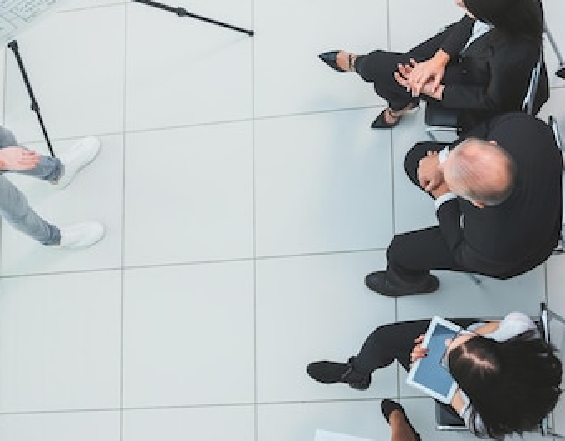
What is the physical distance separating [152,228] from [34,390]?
93 cm

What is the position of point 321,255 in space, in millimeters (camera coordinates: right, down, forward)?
(173, 155, 3607)

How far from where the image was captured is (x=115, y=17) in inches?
162

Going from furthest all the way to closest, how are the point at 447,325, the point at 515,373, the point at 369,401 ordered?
1. the point at 369,401
2. the point at 447,325
3. the point at 515,373

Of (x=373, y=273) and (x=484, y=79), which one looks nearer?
(x=484, y=79)

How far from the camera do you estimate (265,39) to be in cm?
390

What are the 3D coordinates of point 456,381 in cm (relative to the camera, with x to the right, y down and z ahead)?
(57, 53, 263)

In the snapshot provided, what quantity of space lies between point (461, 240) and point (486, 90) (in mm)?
553

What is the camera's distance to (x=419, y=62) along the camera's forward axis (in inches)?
126

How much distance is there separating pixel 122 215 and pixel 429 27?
65.5 inches

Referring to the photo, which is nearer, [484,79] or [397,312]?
[484,79]

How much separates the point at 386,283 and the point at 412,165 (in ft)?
1.65

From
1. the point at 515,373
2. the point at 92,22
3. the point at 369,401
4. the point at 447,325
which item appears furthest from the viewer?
the point at 92,22

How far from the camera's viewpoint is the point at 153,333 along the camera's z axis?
146 inches

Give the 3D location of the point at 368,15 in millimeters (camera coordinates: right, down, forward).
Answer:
(397, -943, 3819)

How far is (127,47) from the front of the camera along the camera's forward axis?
4051mm

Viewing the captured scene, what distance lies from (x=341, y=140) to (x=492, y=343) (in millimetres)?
1462

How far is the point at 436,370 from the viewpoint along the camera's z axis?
287 centimetres

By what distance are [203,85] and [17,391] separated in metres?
1.68

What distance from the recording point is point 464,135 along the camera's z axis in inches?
121

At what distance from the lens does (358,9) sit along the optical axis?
3836mm

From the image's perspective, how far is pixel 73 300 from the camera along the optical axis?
3831 mm

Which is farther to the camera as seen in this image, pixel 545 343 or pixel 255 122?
pixel 255 122
